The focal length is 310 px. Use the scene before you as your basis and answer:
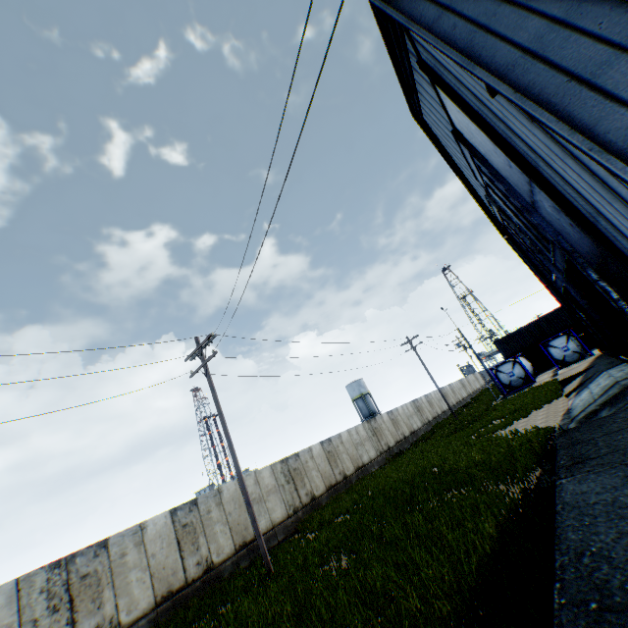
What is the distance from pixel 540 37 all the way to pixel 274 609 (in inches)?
486

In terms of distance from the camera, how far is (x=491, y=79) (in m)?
4.64

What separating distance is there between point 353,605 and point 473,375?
6437 cm

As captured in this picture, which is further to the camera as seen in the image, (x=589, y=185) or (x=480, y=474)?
(x=480, y=474)

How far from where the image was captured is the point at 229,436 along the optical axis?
41.9ft

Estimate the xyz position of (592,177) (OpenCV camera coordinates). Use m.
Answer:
(4.45, -2.19, 5.02)

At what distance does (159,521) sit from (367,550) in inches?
367

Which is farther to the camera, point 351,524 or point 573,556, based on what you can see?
point 351,524

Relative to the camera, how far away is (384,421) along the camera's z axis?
2989cm

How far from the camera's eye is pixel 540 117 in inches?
159

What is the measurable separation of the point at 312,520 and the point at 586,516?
15044 millimetres

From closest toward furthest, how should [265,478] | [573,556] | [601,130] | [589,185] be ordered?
1. [601,130]
2. [573,556]
3. [589,185]
4. [265,478]

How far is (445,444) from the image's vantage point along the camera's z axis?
62.7 feet

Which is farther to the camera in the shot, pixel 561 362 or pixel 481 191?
pixel 561 362

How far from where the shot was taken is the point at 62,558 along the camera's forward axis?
35.3 ft

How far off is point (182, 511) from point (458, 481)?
11.8m

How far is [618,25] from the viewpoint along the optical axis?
3770mm

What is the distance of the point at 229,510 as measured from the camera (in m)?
15.4

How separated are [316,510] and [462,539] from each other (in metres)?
12.8

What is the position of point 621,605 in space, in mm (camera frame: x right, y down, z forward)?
(2951, 2800, 3012)

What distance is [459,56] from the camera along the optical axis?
16.9 feet

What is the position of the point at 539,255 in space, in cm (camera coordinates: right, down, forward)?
(1130, -293, 1576)

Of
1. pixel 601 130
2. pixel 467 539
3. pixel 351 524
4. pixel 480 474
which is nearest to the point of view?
pixel 601 130
